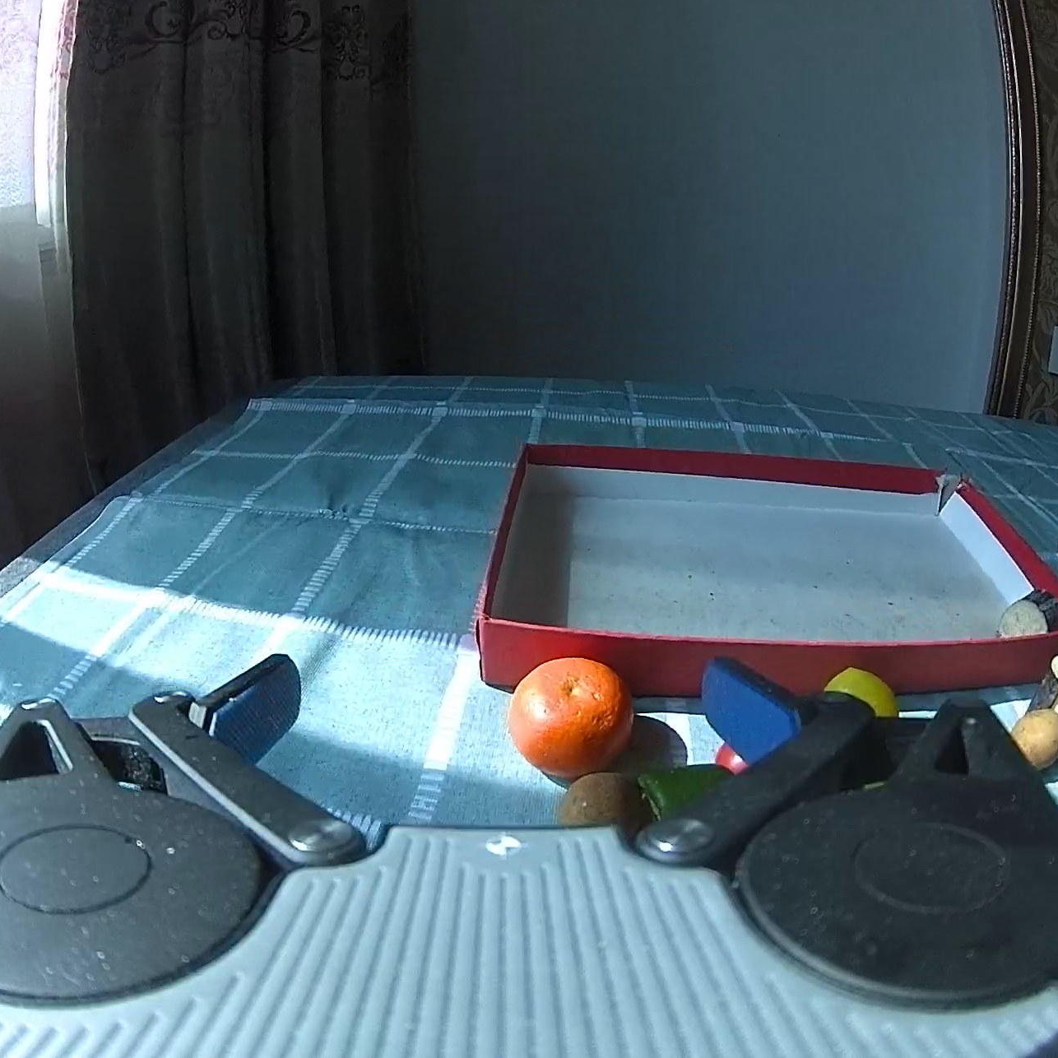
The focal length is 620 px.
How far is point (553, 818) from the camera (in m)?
0.189
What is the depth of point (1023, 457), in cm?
49.9
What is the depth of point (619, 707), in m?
0.201
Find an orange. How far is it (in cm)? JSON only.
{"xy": [570, 726], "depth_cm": 19.3}
